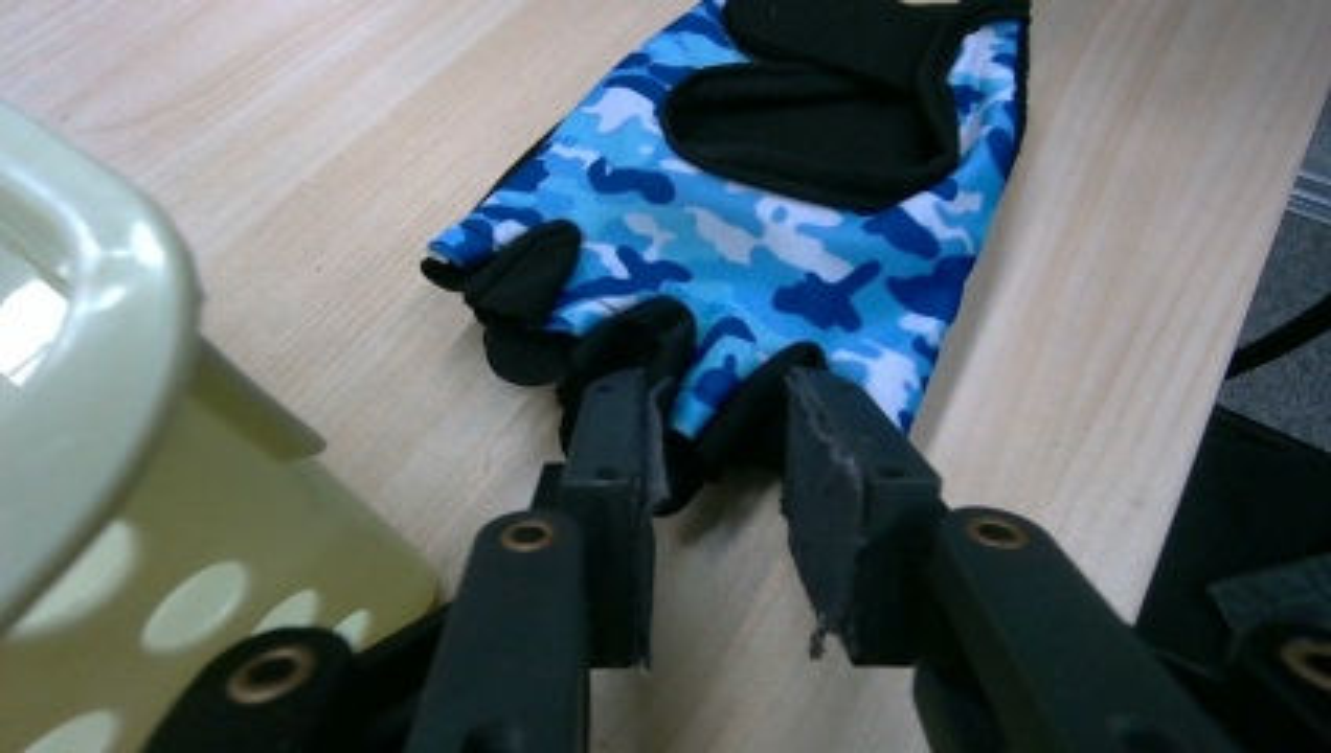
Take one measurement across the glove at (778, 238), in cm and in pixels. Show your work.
Physical size ≈ 9.0 cm
Opposite edges: (434, 238), (980, 238)
Apparent size = 980 − 434 = 546 px
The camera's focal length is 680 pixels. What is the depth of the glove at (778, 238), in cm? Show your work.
Depth = focal length × physical size / apparent size = 680 × 9.0 / 546 = 11.2 cm
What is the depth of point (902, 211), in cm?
12.1
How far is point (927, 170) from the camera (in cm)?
12.2
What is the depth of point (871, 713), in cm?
10.4
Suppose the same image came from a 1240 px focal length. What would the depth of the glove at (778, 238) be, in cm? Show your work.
Depth = focal length × physical size / apparent size = 1240 × 9.0 / 546 = 20.4 cm
